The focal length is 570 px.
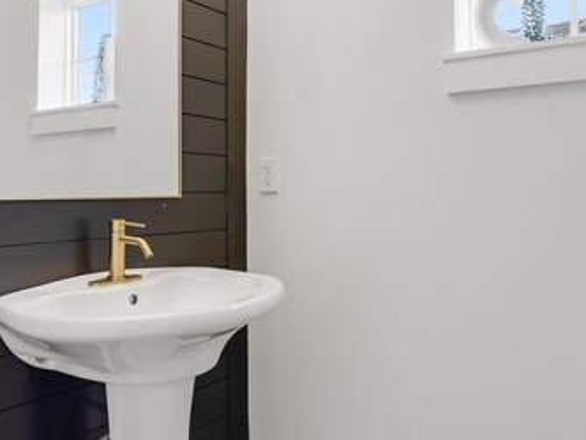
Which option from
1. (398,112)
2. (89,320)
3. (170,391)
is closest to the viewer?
(89,320)

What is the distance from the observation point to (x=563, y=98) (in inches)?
49.6

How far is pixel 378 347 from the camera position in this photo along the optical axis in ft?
5.16

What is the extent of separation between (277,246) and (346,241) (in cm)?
25

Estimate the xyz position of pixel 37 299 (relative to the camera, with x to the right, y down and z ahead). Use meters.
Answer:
(-0.50, 0.16, 1.19)

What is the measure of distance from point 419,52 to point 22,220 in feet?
3.36

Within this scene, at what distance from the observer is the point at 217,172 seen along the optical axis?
5.73 feet

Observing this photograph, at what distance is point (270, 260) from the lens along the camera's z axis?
179 cm

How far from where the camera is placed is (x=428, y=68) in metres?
1.45

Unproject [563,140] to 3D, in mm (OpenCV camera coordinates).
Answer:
(623, -183, 1266)

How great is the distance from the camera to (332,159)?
1638mm

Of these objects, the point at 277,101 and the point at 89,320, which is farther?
the point at 277,101

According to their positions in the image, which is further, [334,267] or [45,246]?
[334,267]

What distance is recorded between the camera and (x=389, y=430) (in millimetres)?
1565

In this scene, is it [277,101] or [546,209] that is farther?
[277,101]

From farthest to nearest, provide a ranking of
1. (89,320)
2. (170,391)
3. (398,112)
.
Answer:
(398,112), (170,391), (89,320)

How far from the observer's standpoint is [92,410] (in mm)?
1434

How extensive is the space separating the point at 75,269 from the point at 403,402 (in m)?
0.89

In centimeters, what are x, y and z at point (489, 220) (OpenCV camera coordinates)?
(48, 0, 137)

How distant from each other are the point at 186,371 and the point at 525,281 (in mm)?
795

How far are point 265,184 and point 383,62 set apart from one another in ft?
1.73

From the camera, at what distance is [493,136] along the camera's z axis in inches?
53.5

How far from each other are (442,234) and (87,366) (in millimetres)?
865
